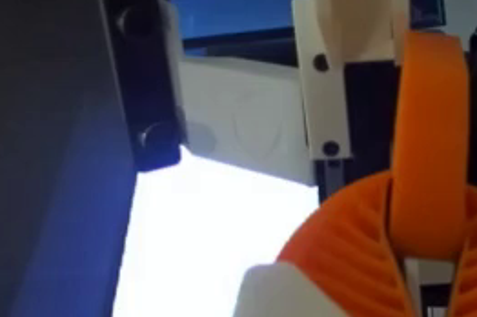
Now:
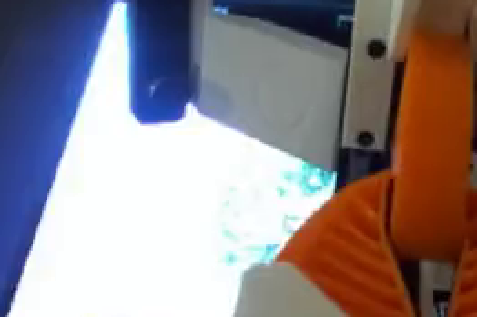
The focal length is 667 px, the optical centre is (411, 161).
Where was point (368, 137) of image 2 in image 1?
[333, 146]
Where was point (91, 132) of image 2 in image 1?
[152, 199]
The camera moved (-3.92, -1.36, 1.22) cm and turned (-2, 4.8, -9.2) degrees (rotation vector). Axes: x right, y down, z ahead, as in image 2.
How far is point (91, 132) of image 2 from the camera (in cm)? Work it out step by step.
Same point in image 1: (152, 199)
Lens distortion: small
Corrected for the turn = (152, 199) rotated by (2, -4.8, 9.2) degrees = (85, 129)
Parallax in x = 85 - 91 = -6 px, too small to triangulate
Estimated depth ≈ 298.2 cm
